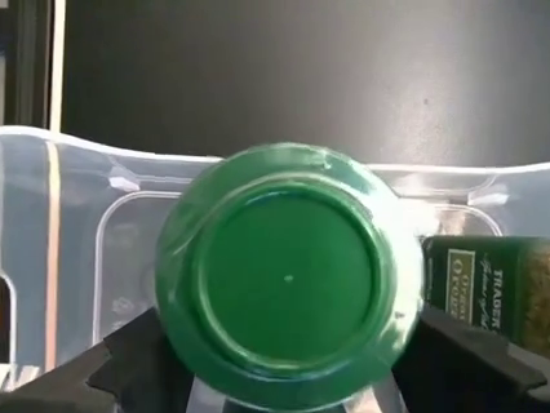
camera view, up or down, to get the fingers pointed at the spot located at (285, 276)
Answer: up
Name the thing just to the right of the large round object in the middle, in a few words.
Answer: a jar with a TRADER label
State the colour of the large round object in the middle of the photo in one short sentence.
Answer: The round object is green.
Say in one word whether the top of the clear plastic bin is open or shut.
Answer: Open
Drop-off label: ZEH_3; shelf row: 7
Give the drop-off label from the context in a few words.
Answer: ZEH_3
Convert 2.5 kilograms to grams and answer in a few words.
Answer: 2500 grams
